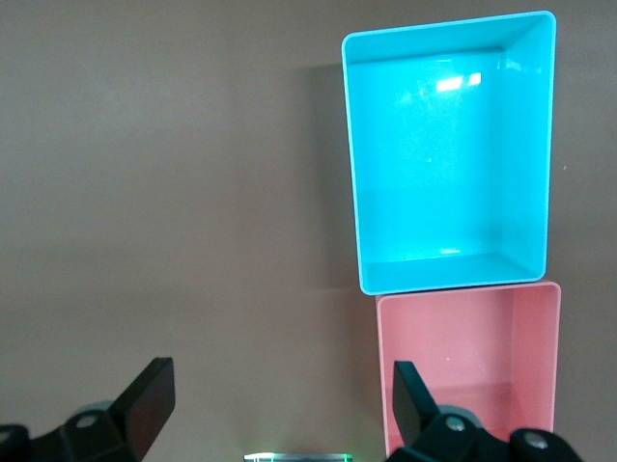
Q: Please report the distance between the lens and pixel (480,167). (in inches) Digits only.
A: 21.4
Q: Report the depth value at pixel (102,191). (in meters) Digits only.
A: 0.574
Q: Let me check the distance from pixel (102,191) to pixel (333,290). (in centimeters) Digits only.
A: 39.0
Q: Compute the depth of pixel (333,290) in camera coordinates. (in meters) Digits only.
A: 0.594
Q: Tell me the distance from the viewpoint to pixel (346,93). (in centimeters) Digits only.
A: 44.2
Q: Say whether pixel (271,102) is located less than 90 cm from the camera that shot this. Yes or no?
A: yes
